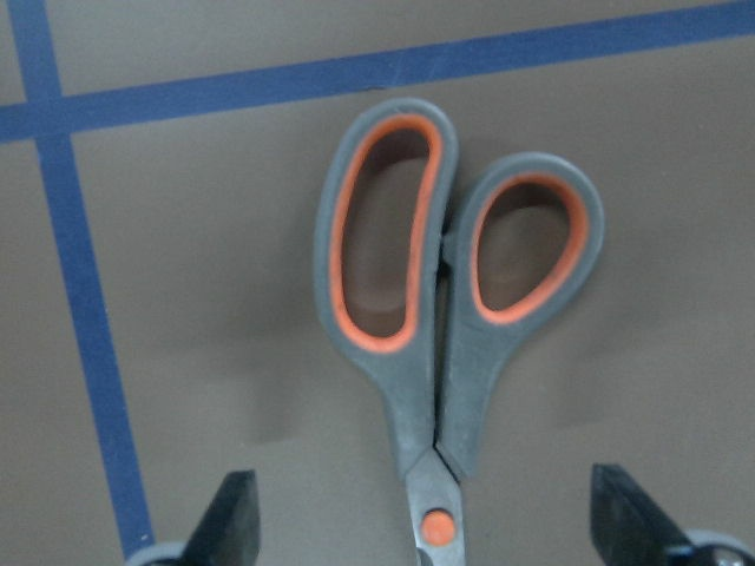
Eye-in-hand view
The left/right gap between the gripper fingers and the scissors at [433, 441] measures 4 millimetres right.
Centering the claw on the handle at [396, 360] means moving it 7 millimetres left and 38 millimetres up.
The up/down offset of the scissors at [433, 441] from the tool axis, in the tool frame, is 12 millimetres up.
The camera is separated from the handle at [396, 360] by 151 millimetres.
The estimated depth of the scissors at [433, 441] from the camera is 159 millimetres.
